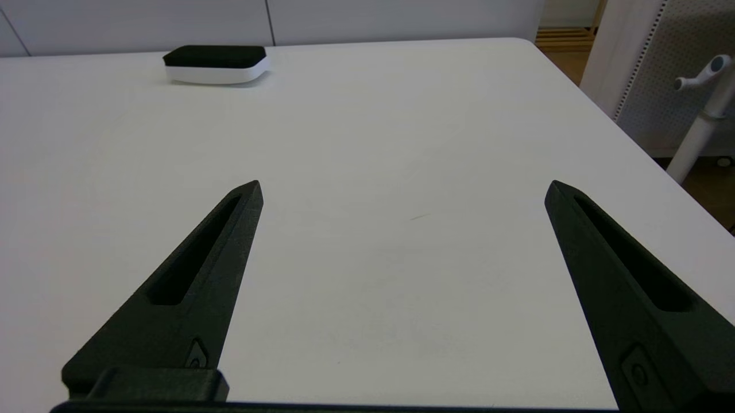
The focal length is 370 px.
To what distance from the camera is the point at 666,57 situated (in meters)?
1.045

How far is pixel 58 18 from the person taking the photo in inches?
22.72

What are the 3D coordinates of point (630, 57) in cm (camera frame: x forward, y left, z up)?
(106.3, -75.7, 43.9)

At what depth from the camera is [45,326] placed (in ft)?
0.852

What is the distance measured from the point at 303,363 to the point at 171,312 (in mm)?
175

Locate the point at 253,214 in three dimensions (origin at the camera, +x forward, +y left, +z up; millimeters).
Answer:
(124, 38, -2)

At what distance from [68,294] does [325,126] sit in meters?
0.285

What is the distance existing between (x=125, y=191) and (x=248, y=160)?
12.1cm

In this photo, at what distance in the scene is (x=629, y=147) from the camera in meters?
0.385

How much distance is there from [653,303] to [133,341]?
116 millimetres

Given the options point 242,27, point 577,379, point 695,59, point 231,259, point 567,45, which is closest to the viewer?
point 231,259

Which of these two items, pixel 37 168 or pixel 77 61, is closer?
pixel 37 168

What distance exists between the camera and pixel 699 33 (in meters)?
0.993

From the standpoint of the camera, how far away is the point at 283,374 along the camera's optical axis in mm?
233

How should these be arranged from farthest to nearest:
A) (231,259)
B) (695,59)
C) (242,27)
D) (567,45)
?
1. (567,45)
2. (695,59)
3. (242,27)
4. (231,259)

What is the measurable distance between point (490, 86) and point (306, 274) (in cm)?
35.7

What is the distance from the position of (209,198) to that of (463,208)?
235 mm

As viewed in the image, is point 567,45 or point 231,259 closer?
point 231,259

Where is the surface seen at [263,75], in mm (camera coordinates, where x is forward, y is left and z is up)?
(540, 152, 195)

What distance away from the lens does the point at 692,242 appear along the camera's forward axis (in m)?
0.294

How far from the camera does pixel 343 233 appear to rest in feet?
1.026

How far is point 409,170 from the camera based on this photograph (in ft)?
1.212
